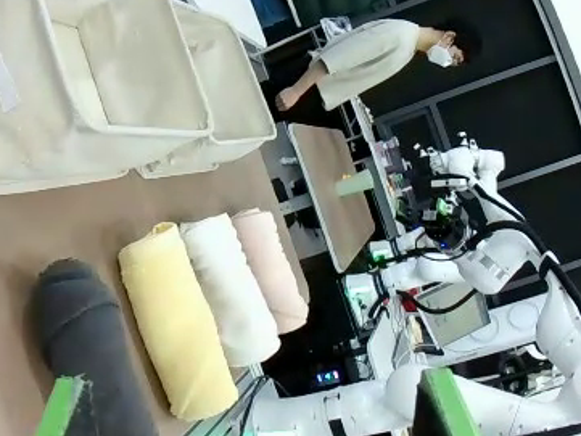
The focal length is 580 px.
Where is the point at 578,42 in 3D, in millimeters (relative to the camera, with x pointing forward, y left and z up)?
(3751, -2096, 1260)

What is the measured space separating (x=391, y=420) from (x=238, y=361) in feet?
1.42

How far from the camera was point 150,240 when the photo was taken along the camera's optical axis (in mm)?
617

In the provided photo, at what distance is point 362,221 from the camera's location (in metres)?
2.82

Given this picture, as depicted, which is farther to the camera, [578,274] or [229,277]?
[578,274]

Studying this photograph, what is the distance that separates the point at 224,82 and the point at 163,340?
0.52 metres

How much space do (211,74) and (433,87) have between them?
372.4cm

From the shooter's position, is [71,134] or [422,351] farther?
[422,351]

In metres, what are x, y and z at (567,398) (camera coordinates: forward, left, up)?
(0.986, -0.528, -0.336)

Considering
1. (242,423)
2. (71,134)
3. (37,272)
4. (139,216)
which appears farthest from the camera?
(242,423)

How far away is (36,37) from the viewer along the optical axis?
41.5cm

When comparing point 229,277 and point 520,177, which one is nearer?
point 229,277

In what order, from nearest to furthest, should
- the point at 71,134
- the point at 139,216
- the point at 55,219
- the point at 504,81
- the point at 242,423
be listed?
the point at 71,134 < the point at 55,219 < the point at 139,216 < the point at 242,423 < the point at 504,81

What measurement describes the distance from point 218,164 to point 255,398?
1.615ft

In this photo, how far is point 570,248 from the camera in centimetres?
444.9

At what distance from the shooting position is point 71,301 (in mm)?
454

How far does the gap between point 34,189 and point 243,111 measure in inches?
19.67

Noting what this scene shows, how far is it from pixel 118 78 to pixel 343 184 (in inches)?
74.95

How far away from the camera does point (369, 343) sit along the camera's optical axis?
2.22 meters

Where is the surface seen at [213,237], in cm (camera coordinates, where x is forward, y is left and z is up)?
(76.7, 10.2, -2.5)

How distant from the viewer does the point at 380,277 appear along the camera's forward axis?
2.25m

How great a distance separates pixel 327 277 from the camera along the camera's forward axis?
2.21 m

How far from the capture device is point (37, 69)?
42.0 cm
